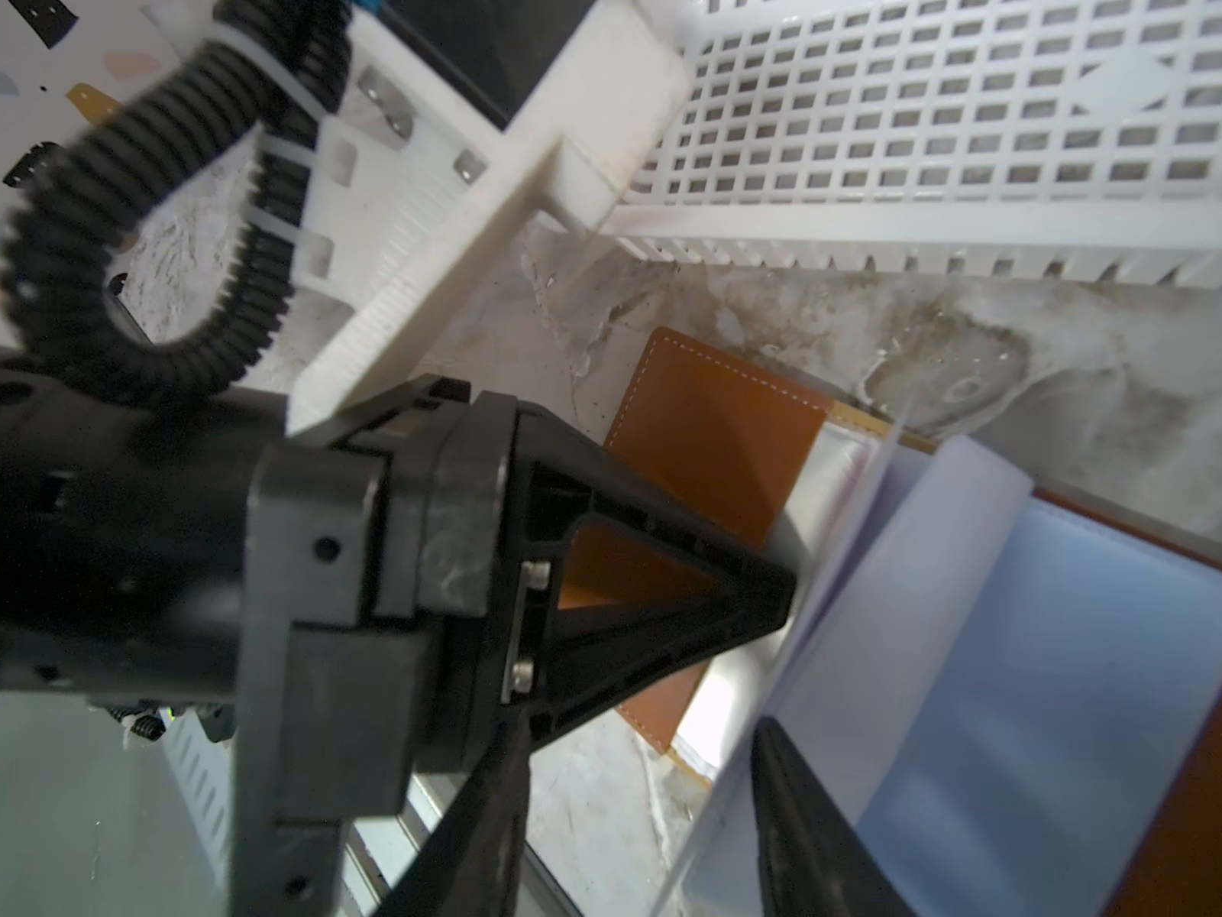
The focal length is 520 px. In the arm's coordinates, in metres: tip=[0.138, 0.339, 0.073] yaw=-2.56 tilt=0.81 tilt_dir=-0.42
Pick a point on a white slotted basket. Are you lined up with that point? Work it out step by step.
White slotted basket: pixel (1142, 141)
Spot straight below the gripper: (730, 687)
Offset right in the picture ≈ 0.101 m
Offset up in the picture ≈ 0.117 m
Picture right, in the arm's axes = (cos(yaw), sin(yaw)) = (cos(-2.56), sin(-2.56)) = (-0.836, -0.549)
Picture up, in the arm's axes = (-sin(yaw), cos(yaw)) = (0.549, -0.836)
Move = offset right × picture right + offset up × picture up = 0.101 × (-0.836, -0.549) + 0.117 × (0.549, -0.836) = (-0.020, -0.153) m
New position = tip + move = (0.138, 0.339) + (-0.020, -0.153) = (0.118, 0.186) m
Distance to move = √((-0.020)² + (-0.153)²) = 0.154 m
Lined up (within 0.02 m)? 0.154 ≥ 0.02, so no
